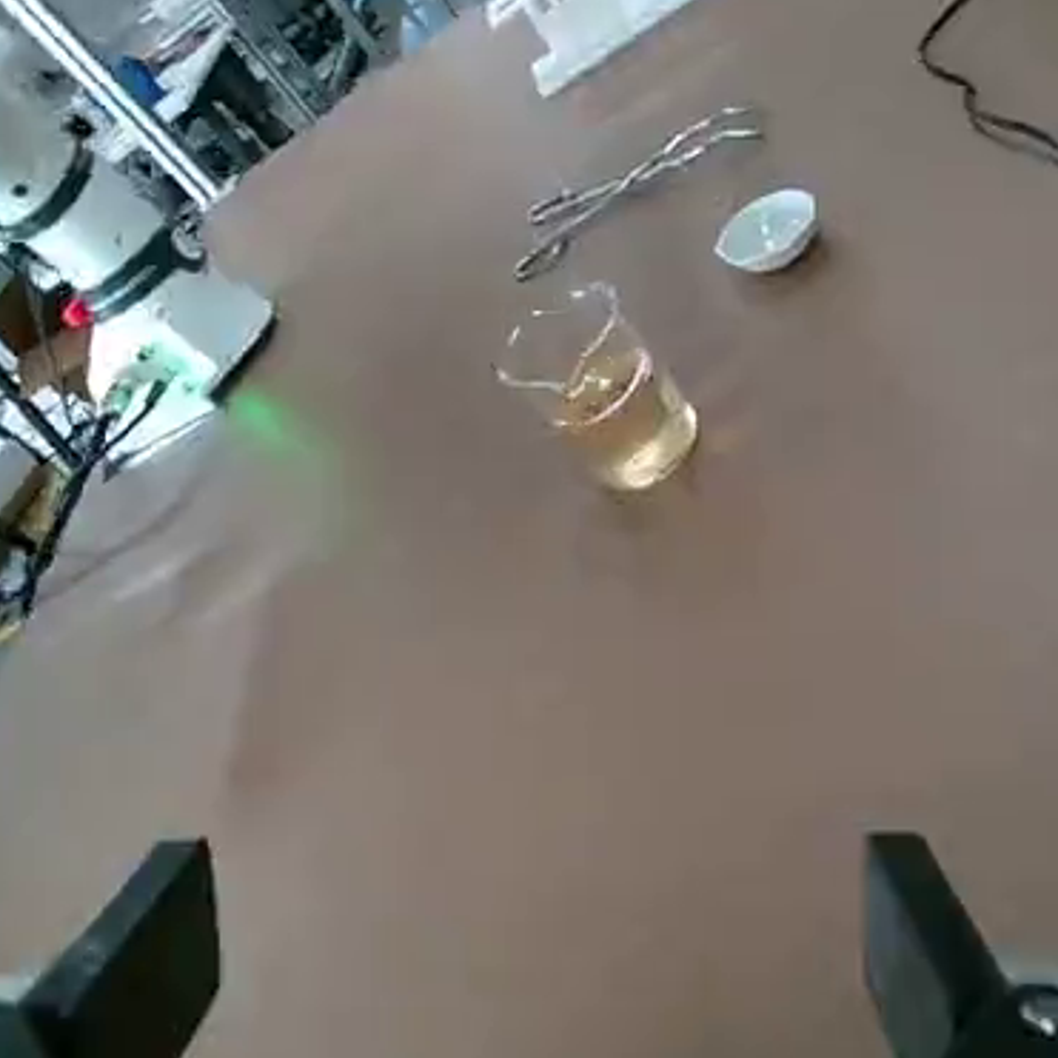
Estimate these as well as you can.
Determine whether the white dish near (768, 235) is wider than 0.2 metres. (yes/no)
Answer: no
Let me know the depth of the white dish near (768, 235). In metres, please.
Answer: Estimated at 0.699 metres.
